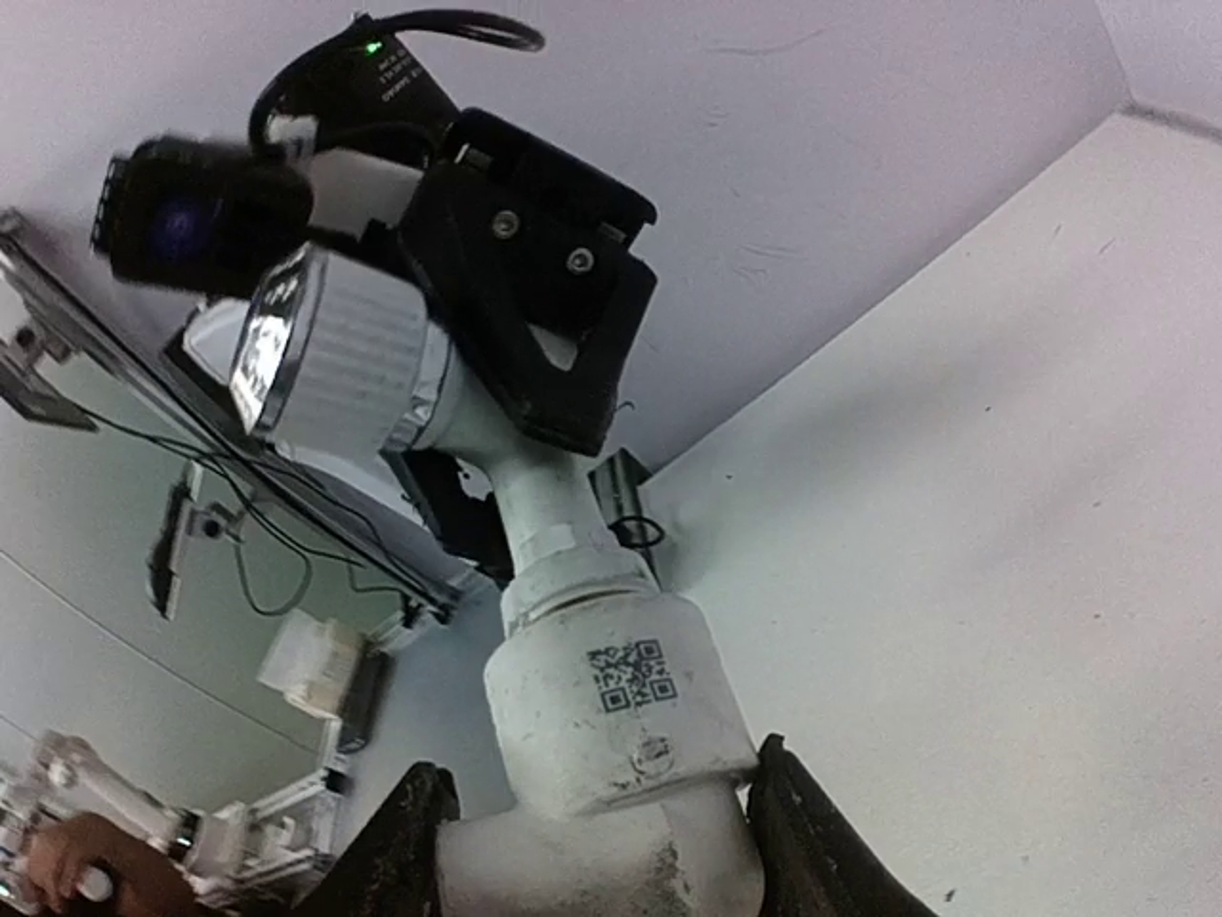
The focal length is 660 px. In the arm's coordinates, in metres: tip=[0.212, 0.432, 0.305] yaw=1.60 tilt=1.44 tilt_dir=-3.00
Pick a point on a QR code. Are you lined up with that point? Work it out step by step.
QR code: at (615, 703)
Where the gripper would land if lowered vertically: (611, 788)
Gap right in the picture ≈ 0.012 m
Gap up in the picture ≈ 0.005 m
Picture right, in the arm's axes = (cos(yaw), sin(yaw)) = (cos(1.60), sin(1.60)) = (-0.029, 1.000)
Picture up, in the arm's axes = (-sin(yaw), cos(yaw)) = (-1.000, -0.029)
Move = gap right · picture right + gap up · picture up = 0.012 · (-0.029, 1.000) + 0.005 · (-1.000, -0.029) = (-0.005, 0.012) m
Goal = tip + move = (0.212, 0.432) + (-0.005, 0.012) = (0.207, 0.444) m
Distance to move = √((-0.005)² + 0.012²) = 0.013 m
Lined up (within 0.02 m)? 0.013 < 0.02, so yes
